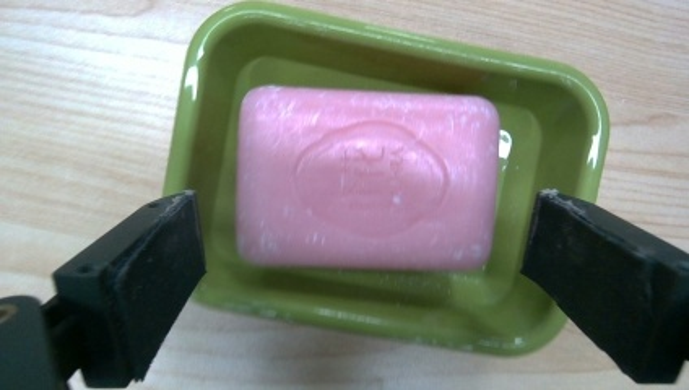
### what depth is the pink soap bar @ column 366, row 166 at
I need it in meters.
0.095 meters

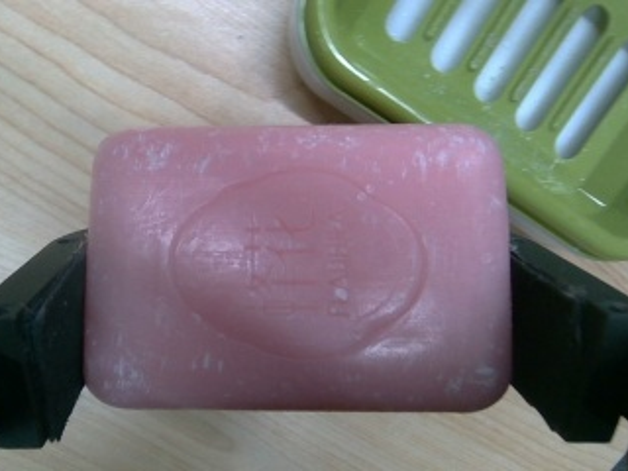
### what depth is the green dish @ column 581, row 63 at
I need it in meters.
0.137 meters

